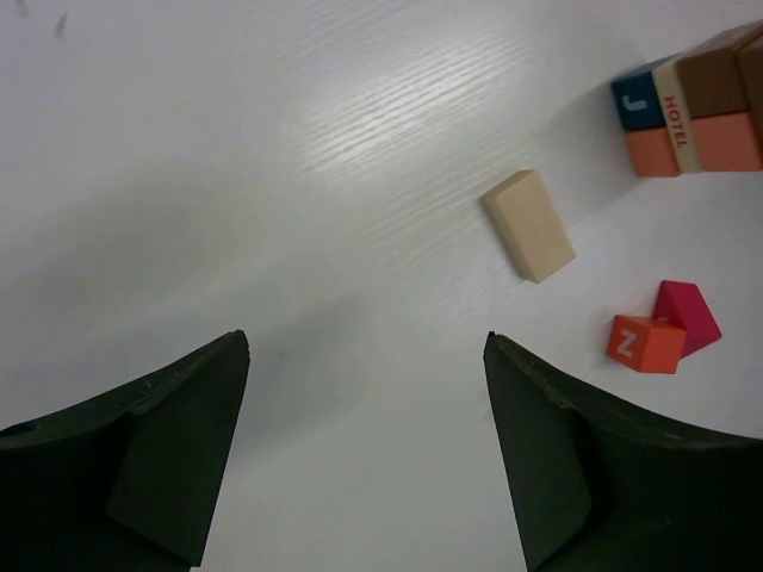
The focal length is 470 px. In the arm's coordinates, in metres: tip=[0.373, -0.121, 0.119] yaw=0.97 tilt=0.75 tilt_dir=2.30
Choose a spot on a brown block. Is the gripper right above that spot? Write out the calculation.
Brown block: at (520, 209)
Spot straight below the gripper: (328, 292)
Gap right in the image ≈ 0.107 m
Gap up in the image ≈ 0.044 m
Image right, in the arm's axes = (cos(yaw), sin(yaw)) = (cos(0.97), sin(0.97)) = (0.565, 0.825)
Image up, in the arm's axes = (-sin(yaw), cos(yaw)) = (-0.825, 0.565)
Move = gap right × image right + gap up × image up = 0.107 × (0.565, 0.825) + 0.044 × (-0.825, 0.565) = (0.024, 0.113) m
Target = tip + move = (0.373, -0.121) + (0.024, 0.113) = (0.397, -0.008) m
Length of the move = √(0.024² + 0.113²) = 0.116 m
Lined up (within 0.02 m)? 0.116 ≥ 0.02, so no
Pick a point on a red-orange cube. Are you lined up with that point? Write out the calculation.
Red-orange cube: at (645, 344)
Spot straight below the gripper: (328, 292)
Gap right in the image ≈ 0.189 m
Gap up in the image ≈ -0.038 m
Image right, in the arm's axes = (cos(yaw), sin(yaw)) = (cos(0.97), sin(0.97)) = (0.565, 0.825)
Image up, in the arm's axes = (-sin(yaw), cos(yaw)) = (-0.825, 0.565)
Move = gap right × image right + gap up × image up = 0.189 × (0.565, 0.825) + (-0.038) × (-0.825, 0.565) = (0.138, 0.134) m
Target = tip + move = (0.373, -0.121) + (0.138, 0.134) = (0.511, 0.013) m
Length of the move = √(0.138² + 0.134²) = 0.192 m
Lined up (within 0.02 m)? 0.192 ≥ 0.02, so no
